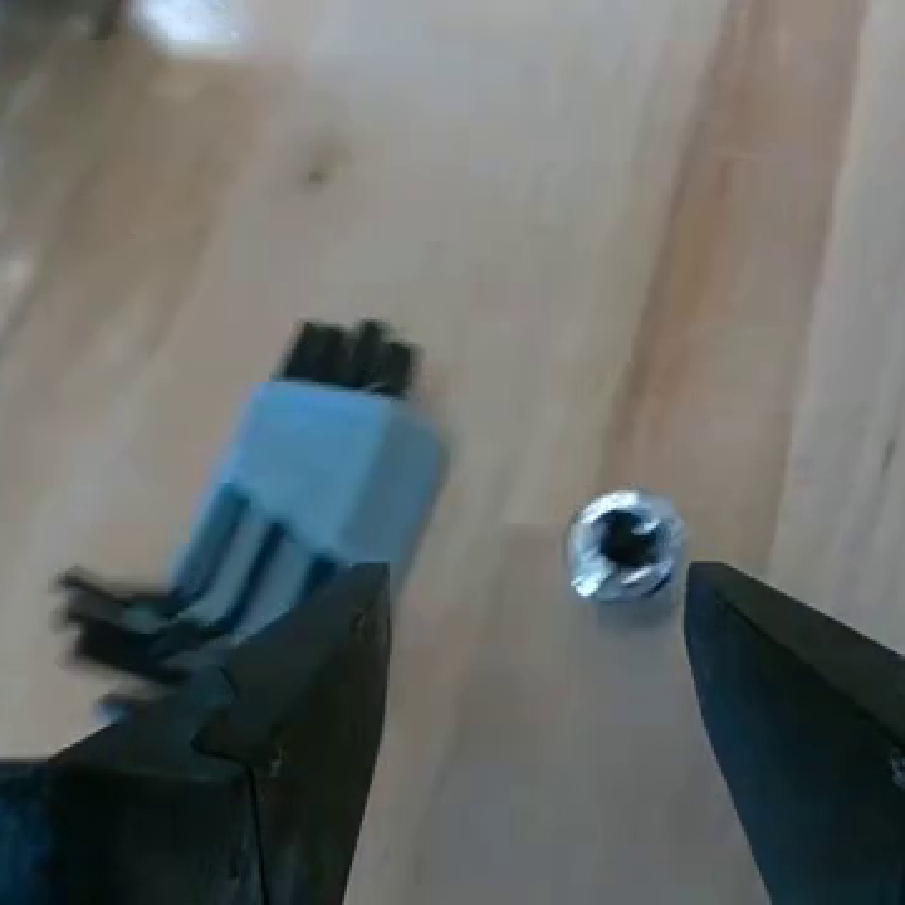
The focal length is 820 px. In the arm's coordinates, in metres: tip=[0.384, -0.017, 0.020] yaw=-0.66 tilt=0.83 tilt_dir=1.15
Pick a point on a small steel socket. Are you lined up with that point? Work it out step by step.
Small steel socket: pixel (622, 546)
Where the gripper would land if lowered vertically: (579, 645)
Error right in the picture ≈ 0.010 m
Error up in the picture ≈ 0.010 m
Picture right, in the arm's axes = (cos(yaw), sin(yaw)) = (cos(-0.66), sin(-0.66)) = (0.790, -0.613)
Picture up, in the arm's axes = (-sin(yaw), cos(yaw)) = (0.613, 0.790)
Move = error right * picture right + error up * picture up = 0.010 * (0.790, -0.613) + 0.010 * (0.613, 0.790) = (0.014, 0.002) m
Goal = tip + move = (0.384, -0.017) + (0.014, 0.002) = (0.398, -0.015) m
Distance to move = sqrt(0.014^2 + 0.002^2) = 0.014 m
Lined up (within 0.02 m)? 0.014 < 0.02, so yes
